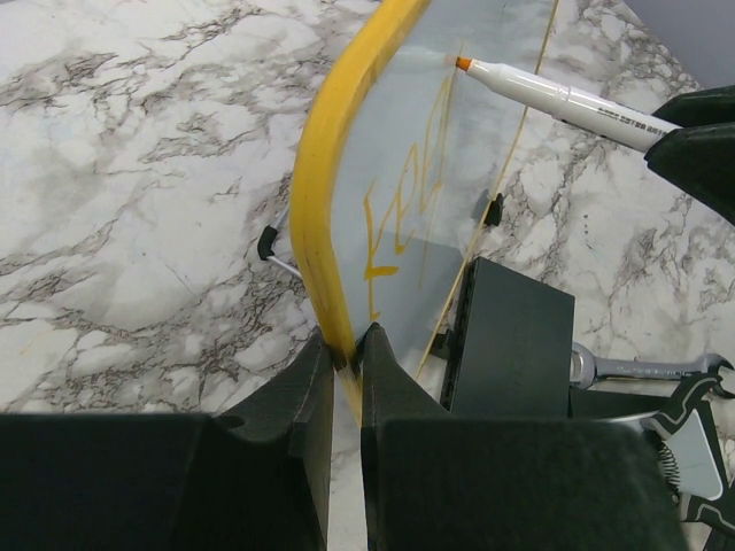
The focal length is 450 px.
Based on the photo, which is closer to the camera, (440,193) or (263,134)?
(440,193)

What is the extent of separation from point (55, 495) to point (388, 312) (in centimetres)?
13.4

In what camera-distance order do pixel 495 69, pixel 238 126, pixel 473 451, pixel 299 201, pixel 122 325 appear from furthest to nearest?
pixel 238 126
pixel 122 325
pixel 495 69
pixel 299 201
pixel 473 451

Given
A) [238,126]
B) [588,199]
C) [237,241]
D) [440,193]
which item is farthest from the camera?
[588,199]

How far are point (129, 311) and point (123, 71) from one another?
0.647 feet

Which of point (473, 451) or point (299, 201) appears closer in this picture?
point (473, 451)

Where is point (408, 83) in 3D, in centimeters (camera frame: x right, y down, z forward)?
(0.8, -4.4, 9.9)

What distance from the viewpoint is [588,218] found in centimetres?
47.2

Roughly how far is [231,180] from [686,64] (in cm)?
70.3

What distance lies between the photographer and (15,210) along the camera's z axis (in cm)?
29.3

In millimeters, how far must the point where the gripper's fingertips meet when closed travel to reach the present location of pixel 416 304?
72

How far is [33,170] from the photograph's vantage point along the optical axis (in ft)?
1.001

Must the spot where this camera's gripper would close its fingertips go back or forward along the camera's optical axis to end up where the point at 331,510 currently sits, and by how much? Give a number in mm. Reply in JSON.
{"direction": "forward", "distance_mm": 150}

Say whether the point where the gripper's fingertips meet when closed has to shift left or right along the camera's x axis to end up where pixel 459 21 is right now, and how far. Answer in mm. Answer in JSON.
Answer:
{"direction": "right", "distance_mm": 30}

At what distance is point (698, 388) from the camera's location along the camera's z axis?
36.7cm

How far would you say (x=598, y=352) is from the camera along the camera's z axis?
41.7 centimetres

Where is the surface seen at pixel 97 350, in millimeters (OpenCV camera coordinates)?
(-174, 44, 283)

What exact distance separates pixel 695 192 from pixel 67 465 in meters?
0.163

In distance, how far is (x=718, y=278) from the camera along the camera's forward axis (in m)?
0.510

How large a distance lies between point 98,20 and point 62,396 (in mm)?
297

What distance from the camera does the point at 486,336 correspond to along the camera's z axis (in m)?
0.353

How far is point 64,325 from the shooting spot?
282 mm

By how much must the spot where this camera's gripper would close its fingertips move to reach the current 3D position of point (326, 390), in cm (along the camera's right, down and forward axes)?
(-0.2, 0.4, -5.7)

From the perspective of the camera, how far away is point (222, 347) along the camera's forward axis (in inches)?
12.17

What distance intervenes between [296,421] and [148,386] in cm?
25.4

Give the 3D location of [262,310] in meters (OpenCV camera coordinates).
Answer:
(-0.079, 0.021, 0.327)
